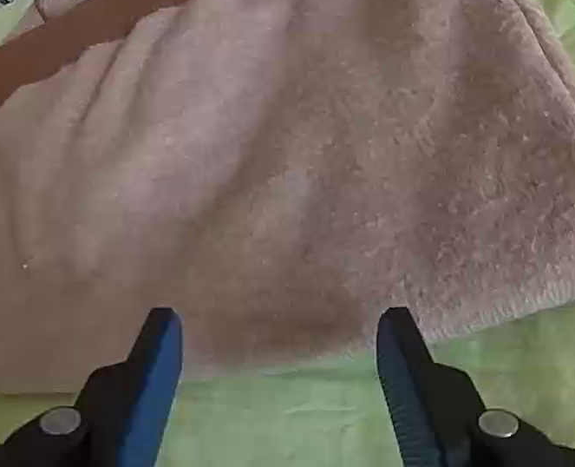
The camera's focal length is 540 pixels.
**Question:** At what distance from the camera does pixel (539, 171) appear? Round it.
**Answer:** About 14 cm.

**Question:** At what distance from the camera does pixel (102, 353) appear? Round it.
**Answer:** About 19 cm.

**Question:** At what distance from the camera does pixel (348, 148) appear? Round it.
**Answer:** About 18 cm.

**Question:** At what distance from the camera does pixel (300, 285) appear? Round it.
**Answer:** About 17 cm.

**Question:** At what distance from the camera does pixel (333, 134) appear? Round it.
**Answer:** About 18 cm.

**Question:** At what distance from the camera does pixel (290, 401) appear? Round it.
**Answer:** About 17 cm.

